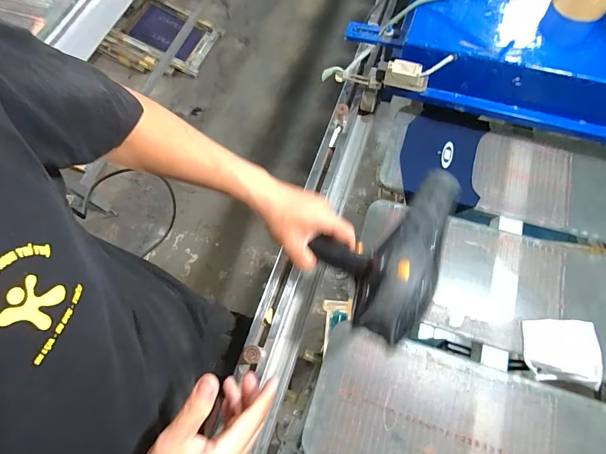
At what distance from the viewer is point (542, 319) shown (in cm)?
50.6

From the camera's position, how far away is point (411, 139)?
64.7 centimetres

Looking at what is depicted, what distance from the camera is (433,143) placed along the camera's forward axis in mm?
639

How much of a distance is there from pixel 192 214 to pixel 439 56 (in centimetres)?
132.5

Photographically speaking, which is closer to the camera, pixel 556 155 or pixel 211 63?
pixel 556 155

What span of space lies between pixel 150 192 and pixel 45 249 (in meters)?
1.652

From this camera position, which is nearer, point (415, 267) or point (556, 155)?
point (415, 267)

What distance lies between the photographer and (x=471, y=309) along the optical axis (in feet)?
1.683

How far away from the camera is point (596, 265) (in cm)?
52.0

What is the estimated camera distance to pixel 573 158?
61.5cm

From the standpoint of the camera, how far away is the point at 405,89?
22.55 inches

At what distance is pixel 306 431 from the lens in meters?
0.472

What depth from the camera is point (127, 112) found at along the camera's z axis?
0.333 meters

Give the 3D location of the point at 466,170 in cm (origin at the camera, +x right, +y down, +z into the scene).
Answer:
(31.1, -10.7, 61.3)

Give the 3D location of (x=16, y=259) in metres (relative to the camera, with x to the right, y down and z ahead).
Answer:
(-0.158, 0.018, 0.178)

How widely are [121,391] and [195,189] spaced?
1.418 meters

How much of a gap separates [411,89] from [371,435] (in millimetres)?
557

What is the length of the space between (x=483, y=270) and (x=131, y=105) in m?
0.565

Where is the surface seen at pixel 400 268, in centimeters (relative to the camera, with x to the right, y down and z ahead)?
(11.1, 4.7, 36.3)

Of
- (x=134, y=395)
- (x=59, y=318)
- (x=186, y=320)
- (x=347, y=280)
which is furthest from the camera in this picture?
(x=347, y=280)

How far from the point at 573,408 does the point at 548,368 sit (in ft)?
0.186

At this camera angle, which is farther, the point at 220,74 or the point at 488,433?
the point at 220,74

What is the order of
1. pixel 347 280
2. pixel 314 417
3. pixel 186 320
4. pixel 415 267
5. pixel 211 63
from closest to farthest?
pixel 415 267
pixel 186 320
pixel 314 417
pixel 347 280
pixel 211 63
